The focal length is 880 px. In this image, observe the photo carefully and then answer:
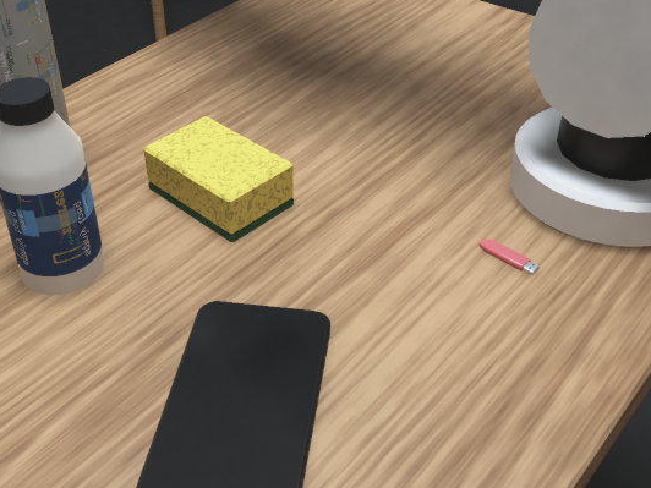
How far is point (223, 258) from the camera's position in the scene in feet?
1.83

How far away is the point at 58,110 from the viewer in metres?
0.58

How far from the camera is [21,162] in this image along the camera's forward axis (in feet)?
1.55

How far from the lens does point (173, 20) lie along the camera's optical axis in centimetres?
230.2

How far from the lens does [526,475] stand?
1.426 feet

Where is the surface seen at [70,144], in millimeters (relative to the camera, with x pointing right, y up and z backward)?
(-143, 55, -486)

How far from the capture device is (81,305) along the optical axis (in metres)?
0.52

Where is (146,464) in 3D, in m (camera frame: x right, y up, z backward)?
(-0.087, -0.107, -0.426)

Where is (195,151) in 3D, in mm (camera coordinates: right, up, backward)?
(-88, 63, -588)

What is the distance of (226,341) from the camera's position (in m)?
0.49

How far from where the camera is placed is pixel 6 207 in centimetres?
49.4

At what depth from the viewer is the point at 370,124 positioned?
0.68 m
